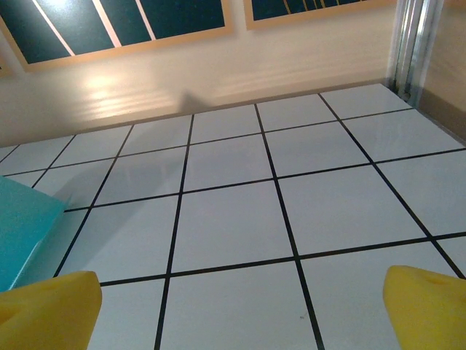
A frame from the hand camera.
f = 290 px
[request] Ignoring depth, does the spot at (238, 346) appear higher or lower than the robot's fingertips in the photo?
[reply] Lower.
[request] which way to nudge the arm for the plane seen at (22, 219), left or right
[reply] Left.
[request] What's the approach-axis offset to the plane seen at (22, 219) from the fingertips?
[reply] Around 152 mm.
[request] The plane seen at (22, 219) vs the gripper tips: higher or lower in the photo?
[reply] Higher.
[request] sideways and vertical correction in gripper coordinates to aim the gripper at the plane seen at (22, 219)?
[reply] Left: 199 mm; down: 80 mm.
